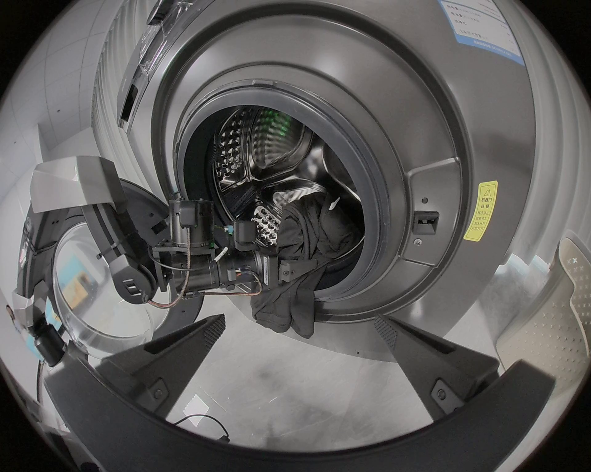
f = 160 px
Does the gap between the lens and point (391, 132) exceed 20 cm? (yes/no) No
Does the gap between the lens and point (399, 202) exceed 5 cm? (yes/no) Yes
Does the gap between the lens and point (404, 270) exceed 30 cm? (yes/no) No
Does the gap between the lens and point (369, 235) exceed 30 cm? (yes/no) No
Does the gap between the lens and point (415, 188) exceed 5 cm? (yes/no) Yes
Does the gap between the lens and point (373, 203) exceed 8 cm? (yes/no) Yes
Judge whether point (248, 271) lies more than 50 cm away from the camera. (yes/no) No
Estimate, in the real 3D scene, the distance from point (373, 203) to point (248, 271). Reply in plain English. Roughly 18.5 cm in a straight line.
